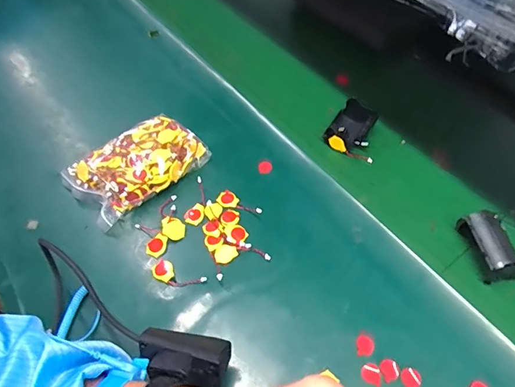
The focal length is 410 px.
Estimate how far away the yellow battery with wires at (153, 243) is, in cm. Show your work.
Endpoints: (135, 228), (167, 237)
True span ≈ 3.7 cm
Apparent span = √((167 - 135)² + (237 - 228)²) = 33 px
Depth = focal length · true span / apparent span = 410 · 3.7 / 33 = 46.0 cm
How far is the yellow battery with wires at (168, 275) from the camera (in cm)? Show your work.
Endpoints: (155, 262), (203, 283)
True span ≈ 5.3 cm
Apparent span = √((203 - 155)² + (283 - 262)²) = 52 px
Depth = focal length · true span / apparent span = 410 · 5.3 / 52 = 41.8 cm
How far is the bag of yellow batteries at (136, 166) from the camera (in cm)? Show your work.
Endpoints: (78, 199), (185, 127)
True span ≈ 15.3 cm
Apparent span = √((185 - 78)² + (199 - 127)²) = 129 px
Depth = focal length · true span / apparent span = 410 · 15.3 / 129 = 48.6 cm
